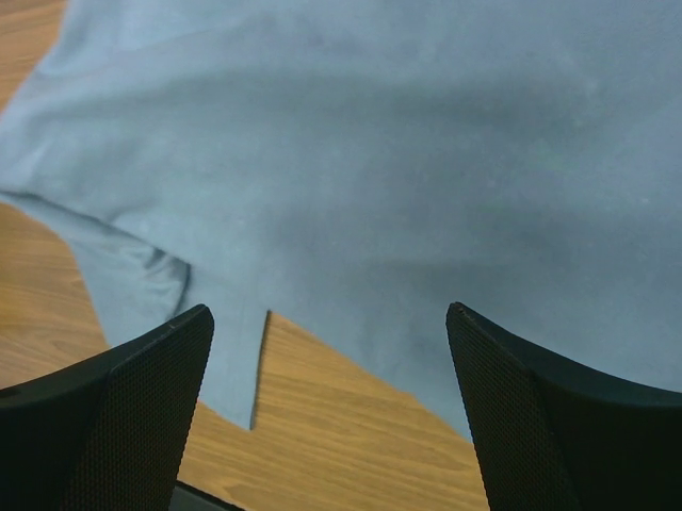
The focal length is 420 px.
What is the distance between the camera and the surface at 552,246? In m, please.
0.18 metres
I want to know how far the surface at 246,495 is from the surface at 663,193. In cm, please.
34 centimetres
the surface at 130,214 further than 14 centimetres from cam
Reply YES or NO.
YES
